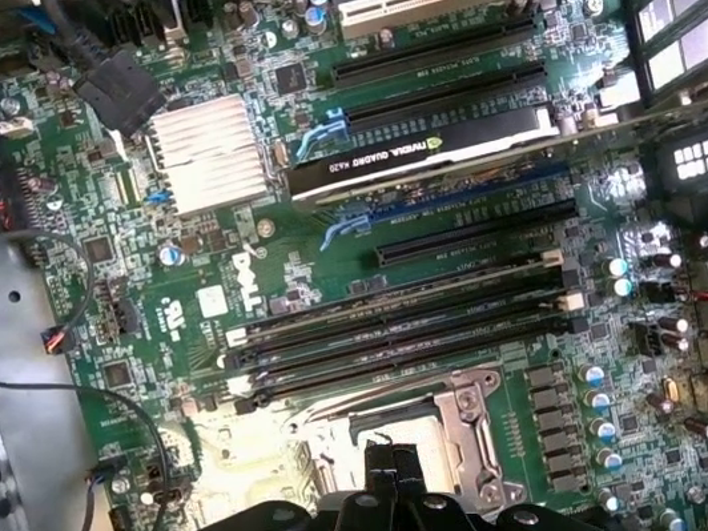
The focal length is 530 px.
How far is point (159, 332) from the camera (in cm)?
24.6
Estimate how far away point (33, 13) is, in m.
0.203
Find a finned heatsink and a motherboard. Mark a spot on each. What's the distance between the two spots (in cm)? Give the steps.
Finned heatsink: at (208, 155), depth: about 23.0 cm
Motherboard: at (320, 290), depth: about 24.3 cm
Gap in the image plane: about 7.7 cm
Depth gap = 24.3 - 23.0 = 1.3 cm
Distance = sqrt(gap in the image plane^2 + depth gap^2) = sqrt(7.7^2 + 1.3^2) = 7.8 cm
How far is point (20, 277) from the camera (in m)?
0.260
